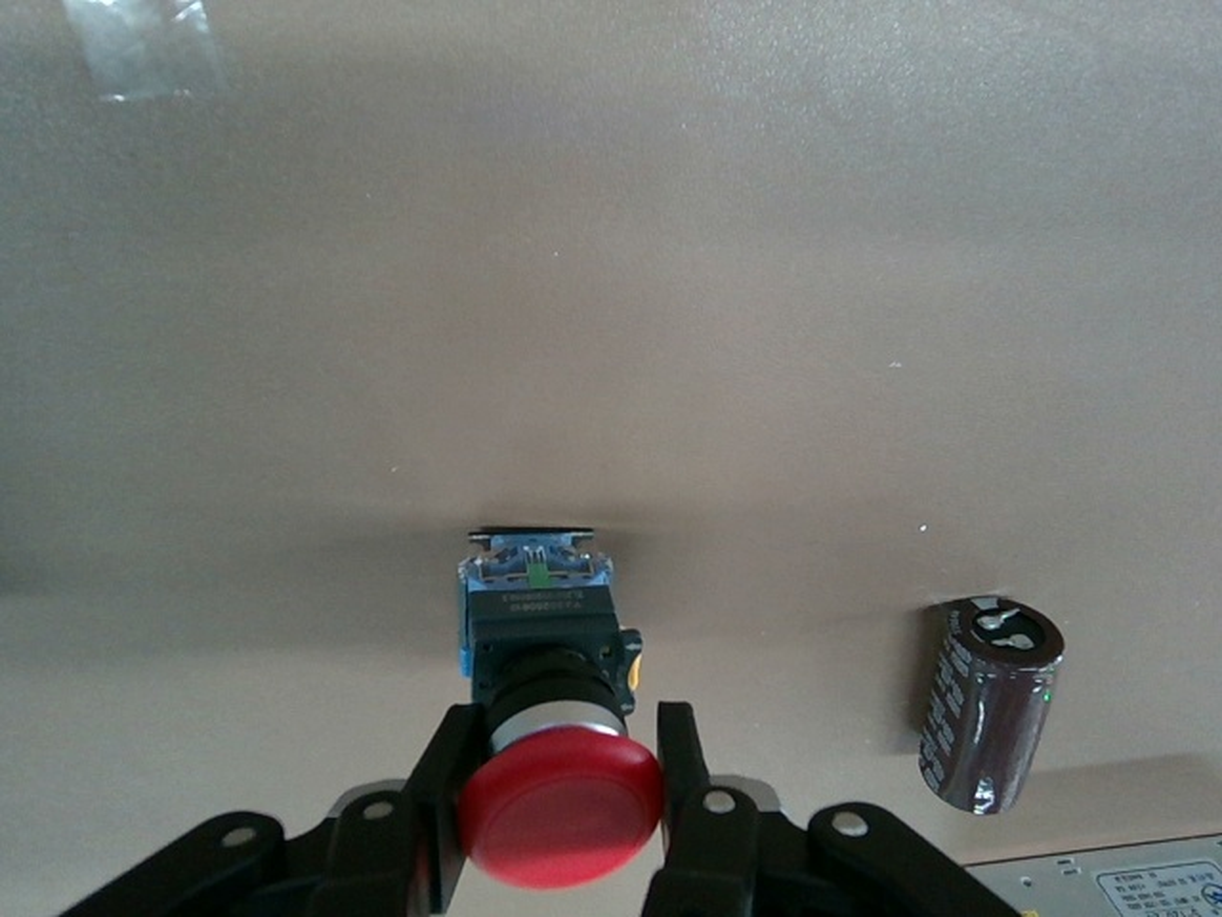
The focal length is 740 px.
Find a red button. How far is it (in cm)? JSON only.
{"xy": [566, 803], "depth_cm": 12.8}
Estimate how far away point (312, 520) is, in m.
0.19
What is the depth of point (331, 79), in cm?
14.3
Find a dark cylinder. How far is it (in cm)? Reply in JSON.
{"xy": [999, 660], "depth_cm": 20.3}
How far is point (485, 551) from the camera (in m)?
0.19
